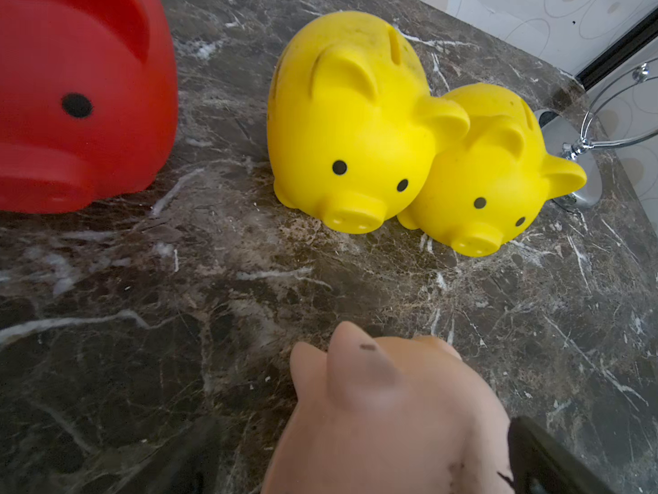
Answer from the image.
Input: Tell me how the hand must move, in its own frame, to be at the pig at pixel (358, 125). (Unit: inches) Leave out the unit. Count right and up and forward as positive.
Output: [-0.1, +3.0, +3.6]
Input: Homework: in the wrist camera image, how far above or below the gripper axis is the red piggy bank in inches? Leave out the unit. Count up as positive.
Output: +3.8
Input: How far must you still advance to be level with the red piggy bank in inches? Leave out the unit.
Output: 1.8
